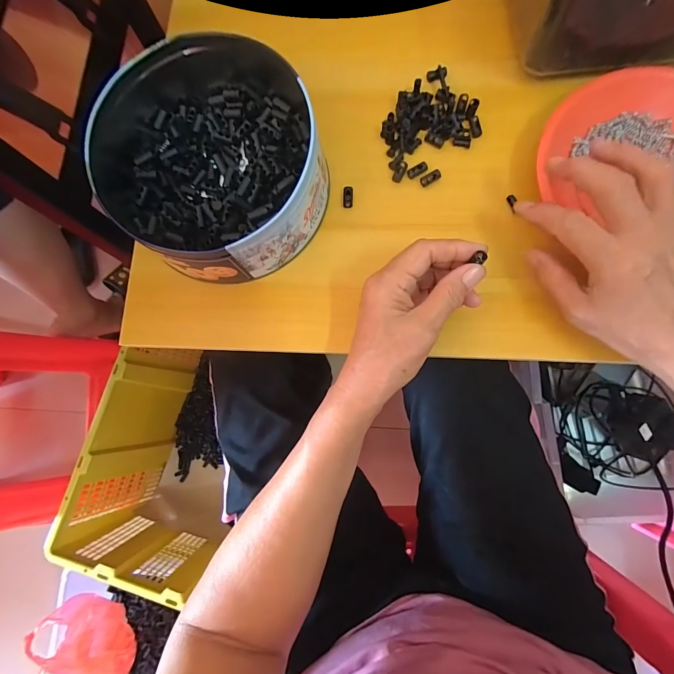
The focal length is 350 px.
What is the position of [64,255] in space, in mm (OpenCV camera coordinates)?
(-509, -153, 647)

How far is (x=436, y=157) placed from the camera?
330 mm

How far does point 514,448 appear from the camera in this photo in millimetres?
345

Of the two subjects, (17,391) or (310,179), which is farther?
(17,391)

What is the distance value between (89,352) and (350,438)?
813mm

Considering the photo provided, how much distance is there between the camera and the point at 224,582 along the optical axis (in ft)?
0.833

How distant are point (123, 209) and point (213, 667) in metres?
0.360

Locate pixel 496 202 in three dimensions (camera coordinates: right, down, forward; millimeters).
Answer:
(147, -124, 320)

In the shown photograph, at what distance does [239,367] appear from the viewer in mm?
348

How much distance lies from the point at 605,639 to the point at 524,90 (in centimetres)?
53.6

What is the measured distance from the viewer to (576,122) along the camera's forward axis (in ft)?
1.015

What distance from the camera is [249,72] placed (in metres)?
0.329

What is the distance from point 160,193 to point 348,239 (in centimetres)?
18.2

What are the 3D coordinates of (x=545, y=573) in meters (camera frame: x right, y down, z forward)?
(0.202, 0.228, 0.334)

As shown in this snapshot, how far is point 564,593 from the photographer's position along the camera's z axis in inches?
13.16

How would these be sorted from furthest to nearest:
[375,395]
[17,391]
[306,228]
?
[17,391] > [306,228] > [375,395]

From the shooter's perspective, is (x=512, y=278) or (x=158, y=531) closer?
(x=512, y=278)

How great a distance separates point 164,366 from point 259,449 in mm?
467

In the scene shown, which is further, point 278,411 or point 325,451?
point 278,411

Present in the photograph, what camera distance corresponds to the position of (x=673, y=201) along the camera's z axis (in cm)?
23.0

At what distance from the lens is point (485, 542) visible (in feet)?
1.123

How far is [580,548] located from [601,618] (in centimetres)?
6.7

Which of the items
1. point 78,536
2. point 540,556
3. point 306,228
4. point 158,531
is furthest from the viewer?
point 158,531
